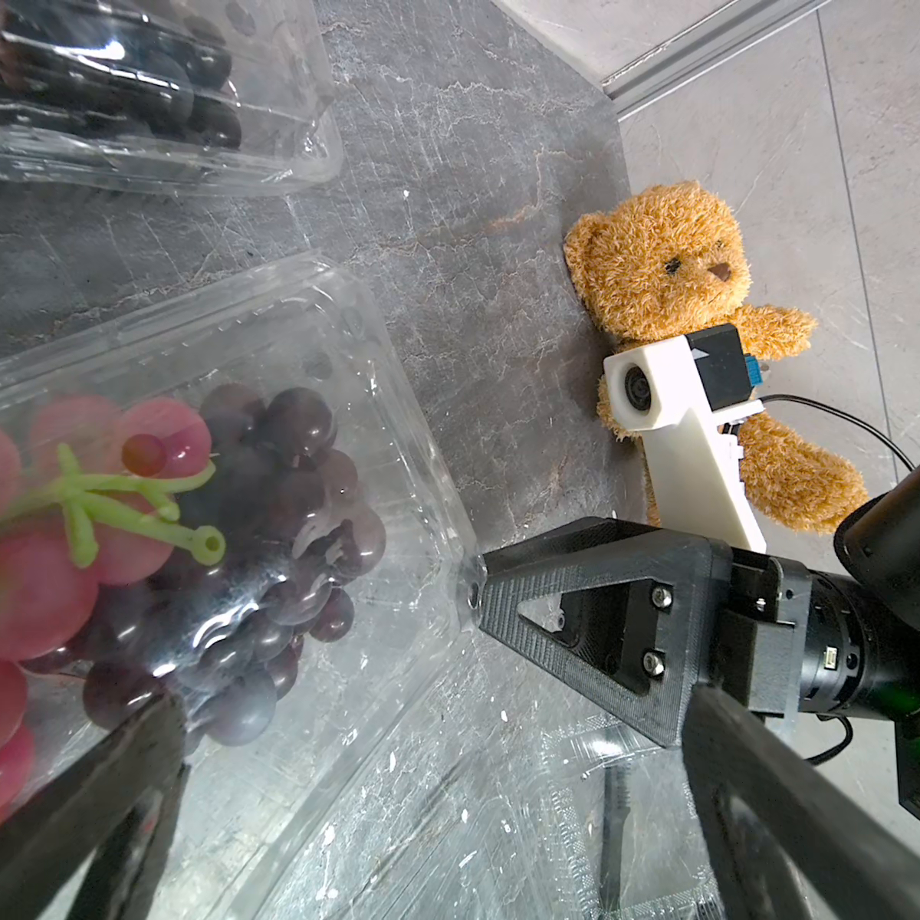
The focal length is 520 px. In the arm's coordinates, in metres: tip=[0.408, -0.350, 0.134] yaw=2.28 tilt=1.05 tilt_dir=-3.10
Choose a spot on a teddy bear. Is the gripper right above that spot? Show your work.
Teddy bear: pixel (656, 260)
Spot straight below the gripper: (183, 671)
Error right in the picture ≈ 0.276 m
Error up in the picture ≈ 0.245 m
Picture right, in the arm's axes = (cos(yaw), sin(yaw)) = (cos(2.28), sin(2.28)) = (-0.651, 0.759)
Picture up, in the arm's axes = (-sin(yaw), cos(yaw)) = (-0.759, -0.651)
Move = error right · picture right + error up · picture up = 0.276 · (-0.651, 0.759) + 0.245 · (-0.759, -0.651) = (-0.366, 0.050) m
Goal = tip + move = (0.408, -0.350) + (-0.366, 0.050) = (0.042, -0.300) m
Distance to move = √((-0.366)² + 0.050²) = 0.369 m
Lined up (within 0.02 m)? 0.369 ≥ 0.02, so no
